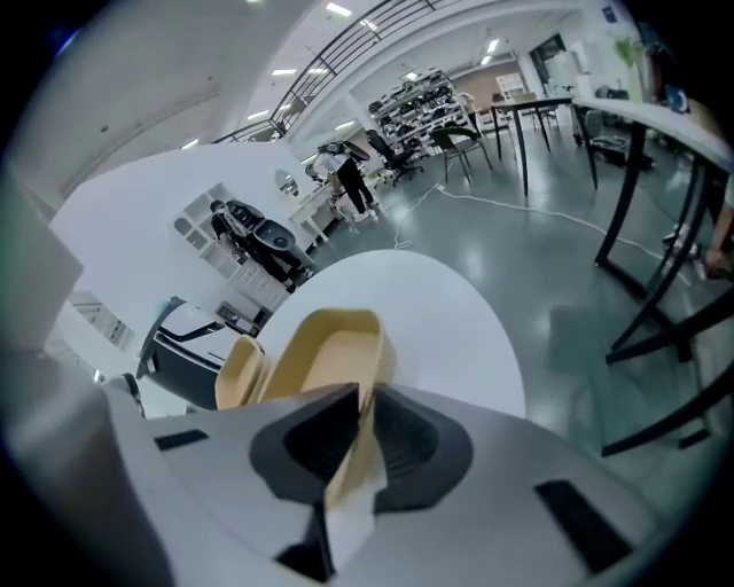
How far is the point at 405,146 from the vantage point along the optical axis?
3.19 metres

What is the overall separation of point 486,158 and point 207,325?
323.8 cm

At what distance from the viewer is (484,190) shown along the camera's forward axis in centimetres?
136.6

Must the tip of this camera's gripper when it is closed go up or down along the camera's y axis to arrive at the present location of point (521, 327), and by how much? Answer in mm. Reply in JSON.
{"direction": "down", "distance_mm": 83}

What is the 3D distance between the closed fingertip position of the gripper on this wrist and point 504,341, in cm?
12.1

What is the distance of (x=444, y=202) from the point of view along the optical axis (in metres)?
1.62

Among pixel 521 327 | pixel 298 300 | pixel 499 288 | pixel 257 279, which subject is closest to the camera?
pixel 298 300

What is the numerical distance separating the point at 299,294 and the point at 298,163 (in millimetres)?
3818

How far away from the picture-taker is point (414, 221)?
5.539 feet

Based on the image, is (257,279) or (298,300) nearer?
(298,300)

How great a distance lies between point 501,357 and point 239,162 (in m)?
3.56

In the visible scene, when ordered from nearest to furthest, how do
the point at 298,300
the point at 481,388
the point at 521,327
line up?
the point at 481,388, the point at 298,300, the point at 521,327

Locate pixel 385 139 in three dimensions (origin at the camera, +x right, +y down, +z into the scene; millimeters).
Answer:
(401, -3616, 3127)

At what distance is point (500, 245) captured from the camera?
0.94m

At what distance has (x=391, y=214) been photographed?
212.7cm

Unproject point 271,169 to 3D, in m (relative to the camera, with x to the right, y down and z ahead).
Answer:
(-1.692, -2.248, 2.381)

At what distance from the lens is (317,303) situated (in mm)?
312

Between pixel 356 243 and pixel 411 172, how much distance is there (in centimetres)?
236.8

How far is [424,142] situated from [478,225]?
3.60 metres

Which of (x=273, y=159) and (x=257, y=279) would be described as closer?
(x=257, y=279)

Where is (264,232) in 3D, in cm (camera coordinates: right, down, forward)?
(-109.5, -69.3, 160.5)

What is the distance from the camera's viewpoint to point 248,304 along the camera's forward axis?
225.2 centimetres

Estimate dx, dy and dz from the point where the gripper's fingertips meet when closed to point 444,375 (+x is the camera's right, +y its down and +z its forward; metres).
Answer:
(0.071, 0.013, 0.026)

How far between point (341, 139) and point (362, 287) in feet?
26.11

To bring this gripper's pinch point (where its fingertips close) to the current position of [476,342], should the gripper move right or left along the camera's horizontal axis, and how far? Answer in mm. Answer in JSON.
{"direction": "right", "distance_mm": 99}

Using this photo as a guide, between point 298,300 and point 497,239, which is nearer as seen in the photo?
point 298,300

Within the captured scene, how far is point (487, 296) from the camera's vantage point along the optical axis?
2.693ft
